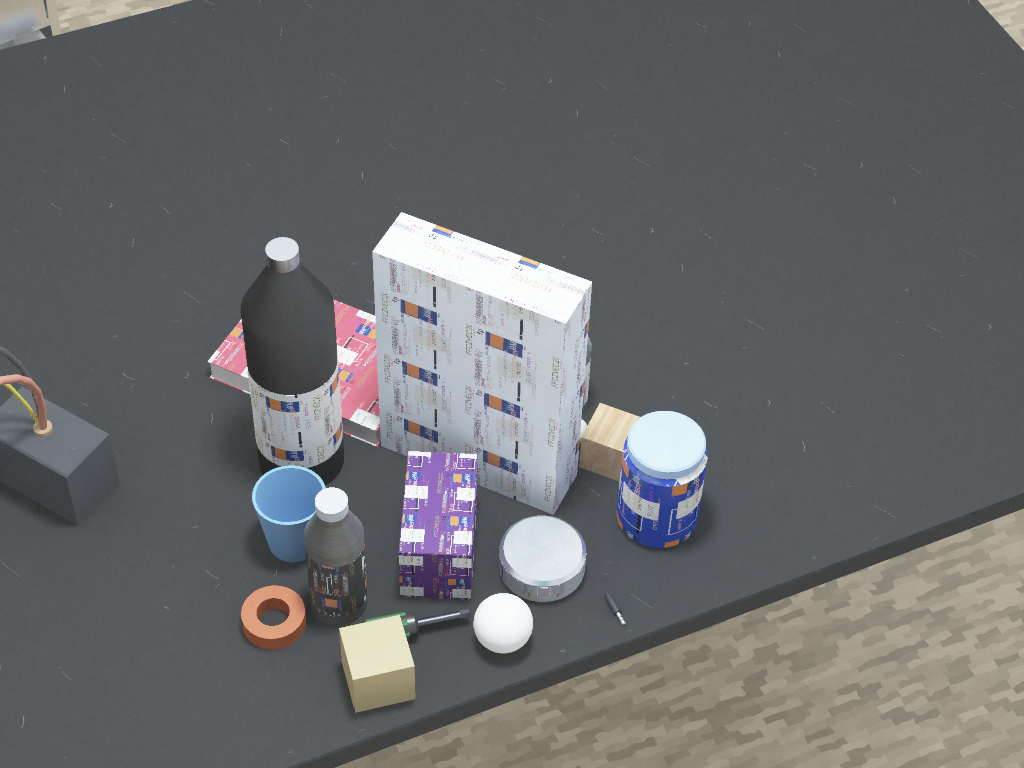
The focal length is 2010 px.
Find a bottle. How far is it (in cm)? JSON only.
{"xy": [335, 560], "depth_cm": 186.0}
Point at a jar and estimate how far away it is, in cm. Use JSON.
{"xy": [661, 479], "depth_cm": 192.5}
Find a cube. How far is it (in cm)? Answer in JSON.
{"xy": [605, 441], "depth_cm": 203.3}
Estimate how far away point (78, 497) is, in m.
1.987
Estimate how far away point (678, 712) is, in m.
2.843
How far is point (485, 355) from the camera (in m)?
1.897
